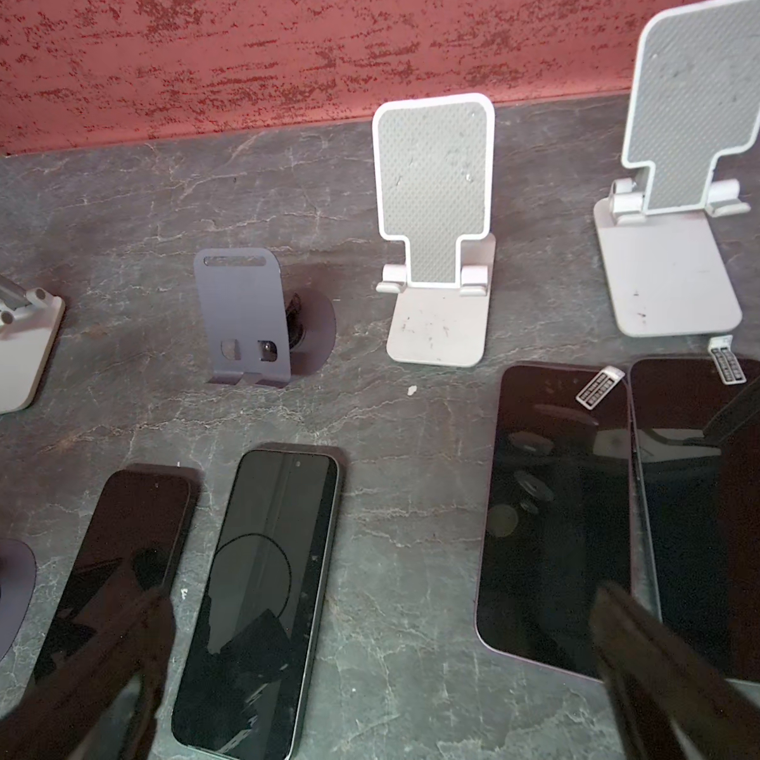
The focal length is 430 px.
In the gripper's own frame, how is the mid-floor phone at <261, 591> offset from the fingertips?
Left 2.6 inches, down 4.8 inches, forward 4.0 inches
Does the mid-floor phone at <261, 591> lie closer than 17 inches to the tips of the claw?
Yes
